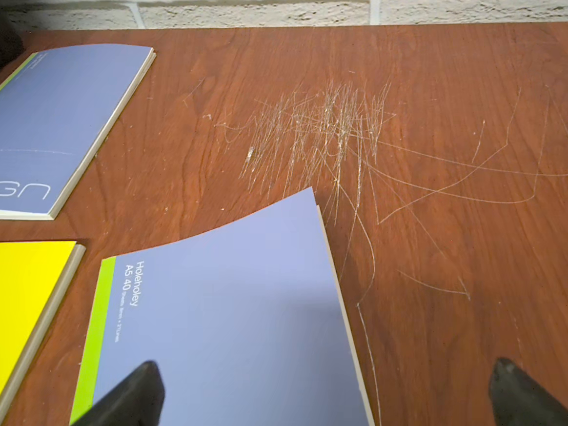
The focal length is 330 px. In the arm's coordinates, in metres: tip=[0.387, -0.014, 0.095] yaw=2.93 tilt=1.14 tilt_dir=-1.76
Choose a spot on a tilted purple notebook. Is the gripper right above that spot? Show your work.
Tilted purple notebook: at (231, 310)
Spot straight below the gripper: (341, 421)
Offset right in the image ≈ -0.065 m
Offset up in the image ≈ 0.050 m
Image right, in the arm's axes = (cos(yaw), sin(yaw)) = (cos(2.93), sin(2.93)) = (-0.978, 0.210)
Image up, in the arm's axes = (-sin(yaw), cos(yaw)) = (-0.210, -0.978)
Move = offset right × image right + offset up × image up = -0.065 × (-0.978, 0.210) + 0.050 × (-0.210, -0.978) = (0.053, -0.063) m
Goal = tip + move = (0.387, -0.014) + (0.053, -0.063) = (0.440, -0.077) m
Length of the move = √(0.053² + (-0.063)²) = 0.082 m
Lined up (within 0.02 m)? 0.082 ≥ 0.02, so no
